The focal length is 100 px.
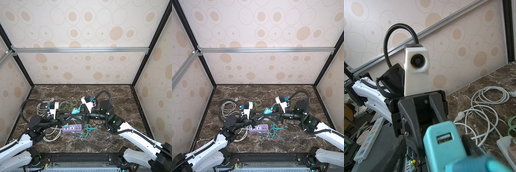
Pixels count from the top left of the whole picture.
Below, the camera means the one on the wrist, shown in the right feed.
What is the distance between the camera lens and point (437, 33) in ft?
1.947

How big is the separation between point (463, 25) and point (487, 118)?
52.0 cm

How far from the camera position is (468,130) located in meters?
0.432

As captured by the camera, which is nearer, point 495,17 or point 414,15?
point 414,15

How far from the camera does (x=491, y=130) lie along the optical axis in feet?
1.247

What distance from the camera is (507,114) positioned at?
40.6 cm

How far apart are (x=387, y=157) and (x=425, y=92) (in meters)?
0.119

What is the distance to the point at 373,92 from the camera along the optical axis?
1.100 feet

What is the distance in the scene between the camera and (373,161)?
55.6cm

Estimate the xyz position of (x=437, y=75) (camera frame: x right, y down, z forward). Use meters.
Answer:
(0.053, -0.071, 0.704)

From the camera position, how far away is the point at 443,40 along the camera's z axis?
612mm

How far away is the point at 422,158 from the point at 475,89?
0.604 metres

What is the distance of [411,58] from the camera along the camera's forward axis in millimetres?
147

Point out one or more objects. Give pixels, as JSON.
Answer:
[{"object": "empty USB port", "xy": [444, 138]}]

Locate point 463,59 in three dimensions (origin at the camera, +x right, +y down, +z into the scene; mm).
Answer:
(244, -177, 680)

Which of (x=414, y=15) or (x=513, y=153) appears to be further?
(x=414, y=15)

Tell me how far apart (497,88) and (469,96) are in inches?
6.12

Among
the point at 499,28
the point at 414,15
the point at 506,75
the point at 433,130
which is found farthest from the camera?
the point at 499,28
